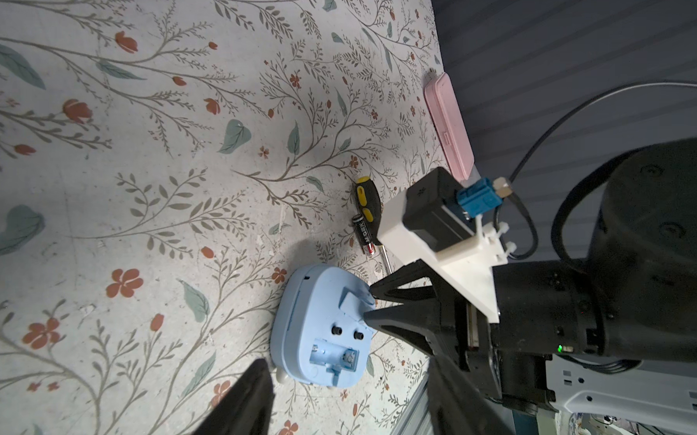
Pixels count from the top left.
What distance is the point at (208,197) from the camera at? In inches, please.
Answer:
Approximately 7.5in
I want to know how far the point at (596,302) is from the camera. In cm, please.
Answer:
Approximately 15.0cm
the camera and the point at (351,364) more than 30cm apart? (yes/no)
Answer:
No
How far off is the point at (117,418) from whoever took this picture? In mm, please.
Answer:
Approximately 140mm
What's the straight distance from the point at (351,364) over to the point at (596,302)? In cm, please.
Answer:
Approximately 17.8cm
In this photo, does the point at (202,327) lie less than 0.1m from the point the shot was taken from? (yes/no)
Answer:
No
